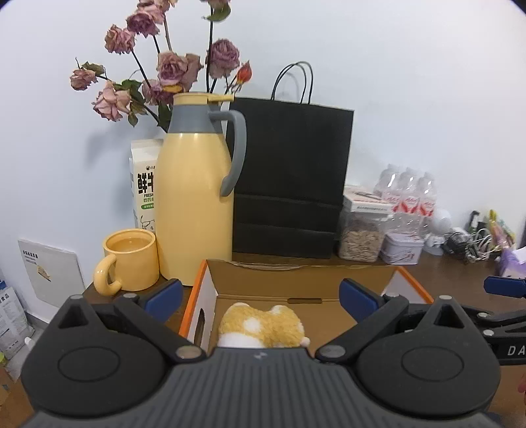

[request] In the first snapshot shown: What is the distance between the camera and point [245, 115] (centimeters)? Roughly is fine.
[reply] 46
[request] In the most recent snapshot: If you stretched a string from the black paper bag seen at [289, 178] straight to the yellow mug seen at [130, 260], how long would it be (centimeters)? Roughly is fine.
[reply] 34
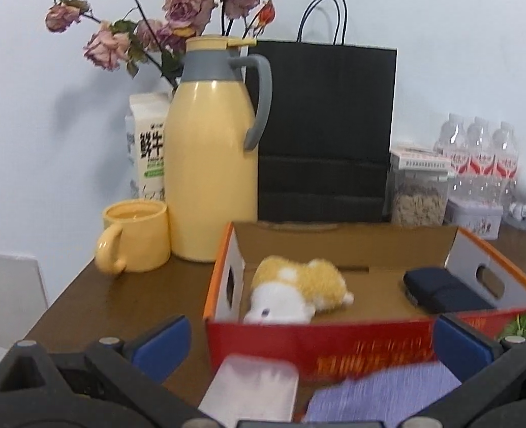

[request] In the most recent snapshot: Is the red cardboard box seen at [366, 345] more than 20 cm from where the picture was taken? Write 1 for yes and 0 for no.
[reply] 1
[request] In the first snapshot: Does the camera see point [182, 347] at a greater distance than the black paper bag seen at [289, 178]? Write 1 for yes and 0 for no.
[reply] 0
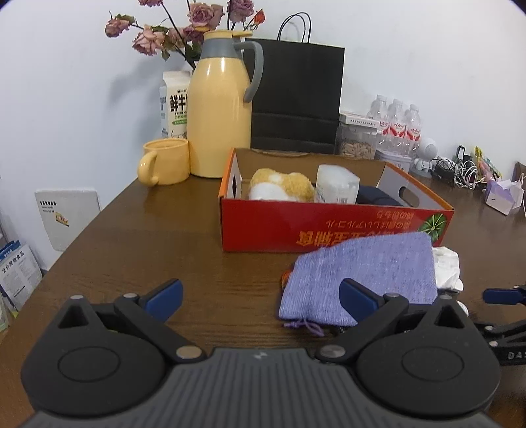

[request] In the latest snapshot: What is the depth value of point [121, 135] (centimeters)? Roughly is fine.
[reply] 70
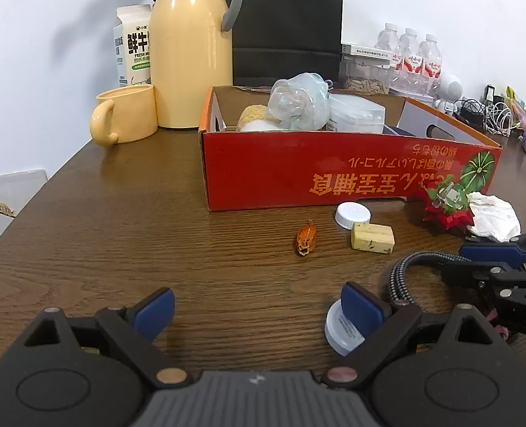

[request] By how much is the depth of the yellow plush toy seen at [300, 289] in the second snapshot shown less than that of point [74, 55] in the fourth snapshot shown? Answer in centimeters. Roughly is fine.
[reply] 17
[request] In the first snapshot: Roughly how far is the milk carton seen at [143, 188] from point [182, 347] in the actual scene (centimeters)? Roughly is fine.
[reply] 44
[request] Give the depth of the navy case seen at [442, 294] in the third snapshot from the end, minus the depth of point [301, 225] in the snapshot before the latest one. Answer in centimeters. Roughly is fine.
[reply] 13
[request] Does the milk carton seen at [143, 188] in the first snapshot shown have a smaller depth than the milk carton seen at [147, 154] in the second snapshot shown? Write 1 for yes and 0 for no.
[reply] 1
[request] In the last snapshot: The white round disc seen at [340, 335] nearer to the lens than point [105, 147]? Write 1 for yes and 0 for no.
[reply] 1
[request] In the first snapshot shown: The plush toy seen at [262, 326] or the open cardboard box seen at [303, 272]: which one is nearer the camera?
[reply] plush toy
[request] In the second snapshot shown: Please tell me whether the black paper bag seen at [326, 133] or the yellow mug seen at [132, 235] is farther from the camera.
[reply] black paper bag
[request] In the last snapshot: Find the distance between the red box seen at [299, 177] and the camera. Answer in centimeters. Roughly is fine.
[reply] 24
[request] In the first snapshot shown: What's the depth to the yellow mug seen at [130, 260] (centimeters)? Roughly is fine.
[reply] 35
